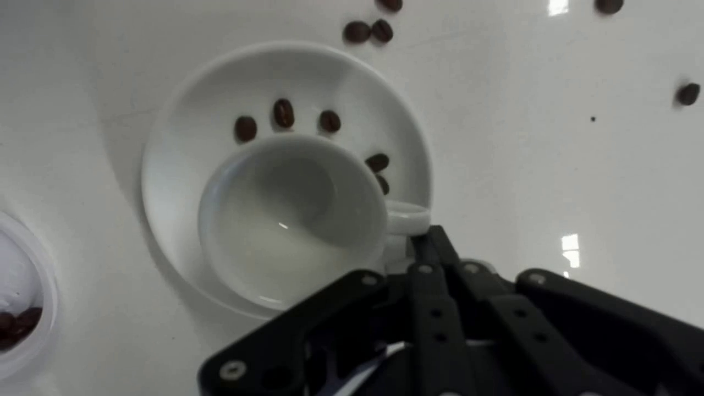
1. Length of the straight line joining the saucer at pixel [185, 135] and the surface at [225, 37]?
4.4 cm
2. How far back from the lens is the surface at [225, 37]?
16.4 cm
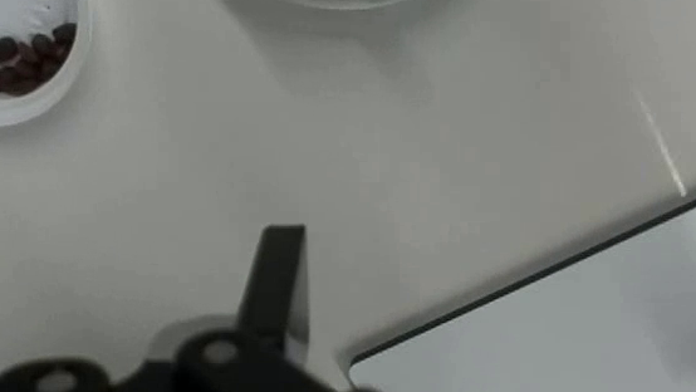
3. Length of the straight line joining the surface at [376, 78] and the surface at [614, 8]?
8.9 cm
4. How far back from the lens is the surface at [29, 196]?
38.1 cm
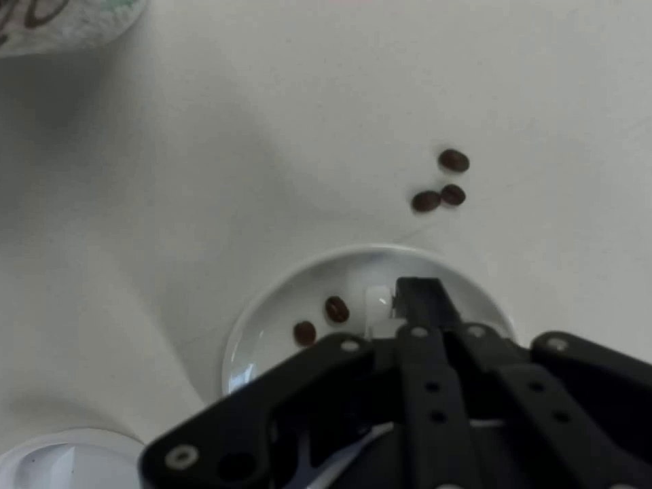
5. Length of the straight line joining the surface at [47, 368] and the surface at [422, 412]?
19.0 cm
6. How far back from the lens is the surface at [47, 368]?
21.8 cm
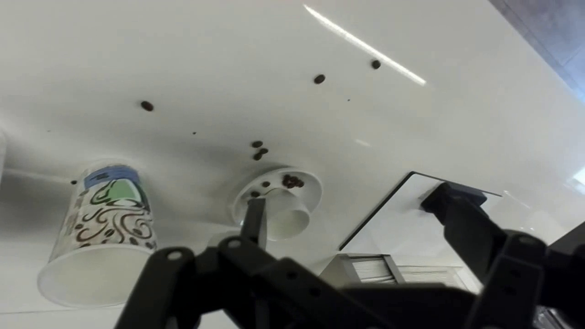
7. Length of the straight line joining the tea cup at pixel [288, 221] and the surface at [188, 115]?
20.1 cm
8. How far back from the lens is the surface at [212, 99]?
31.5 cm
